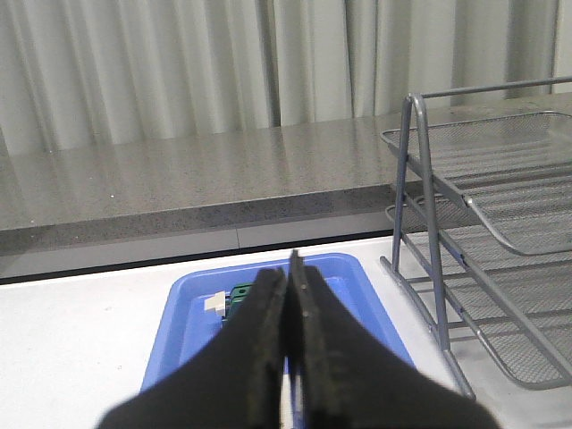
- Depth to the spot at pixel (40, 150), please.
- 122.8 centimetres
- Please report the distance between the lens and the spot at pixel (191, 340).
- 53.1 centimetres
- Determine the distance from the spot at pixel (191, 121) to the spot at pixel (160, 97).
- 10.5 centimetres
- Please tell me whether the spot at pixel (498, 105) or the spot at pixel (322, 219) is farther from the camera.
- The spot at pixel (498, 105)
